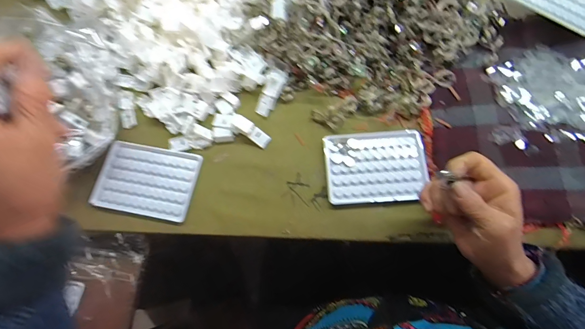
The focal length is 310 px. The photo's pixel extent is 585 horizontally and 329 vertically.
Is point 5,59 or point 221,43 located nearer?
point 5,59

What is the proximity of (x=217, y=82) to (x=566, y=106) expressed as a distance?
47.2 cm

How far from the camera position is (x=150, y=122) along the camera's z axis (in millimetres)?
446

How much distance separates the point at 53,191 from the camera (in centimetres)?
22.0

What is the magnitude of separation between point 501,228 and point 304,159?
0.780ft

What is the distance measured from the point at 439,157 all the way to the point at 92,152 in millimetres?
443

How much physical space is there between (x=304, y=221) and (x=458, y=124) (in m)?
0.249

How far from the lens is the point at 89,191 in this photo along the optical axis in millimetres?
422

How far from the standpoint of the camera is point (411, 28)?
0.437 m

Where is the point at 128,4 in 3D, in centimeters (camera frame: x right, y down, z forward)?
(-24.2, -23.6, 46.0)

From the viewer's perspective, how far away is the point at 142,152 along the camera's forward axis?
1.437 feet

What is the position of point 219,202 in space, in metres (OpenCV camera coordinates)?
(-0.098, 0.051, 0.418)

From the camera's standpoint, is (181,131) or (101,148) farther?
(181,131)

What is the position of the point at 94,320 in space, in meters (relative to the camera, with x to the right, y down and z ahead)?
(-0.258, 0.204, 0.408)

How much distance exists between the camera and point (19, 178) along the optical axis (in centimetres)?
20.0

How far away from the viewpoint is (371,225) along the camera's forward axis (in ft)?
1.329

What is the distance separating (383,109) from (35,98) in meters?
0.380

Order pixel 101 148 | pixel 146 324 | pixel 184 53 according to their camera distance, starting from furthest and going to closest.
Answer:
pixel 146 324 > pixel 184 53 > pixel 101 148

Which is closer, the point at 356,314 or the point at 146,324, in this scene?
the point at 356,314

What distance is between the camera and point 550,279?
303mm

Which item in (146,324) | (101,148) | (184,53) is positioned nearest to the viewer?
(101,148)

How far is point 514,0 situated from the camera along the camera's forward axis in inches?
17.48

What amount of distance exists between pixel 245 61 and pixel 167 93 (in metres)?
0.122
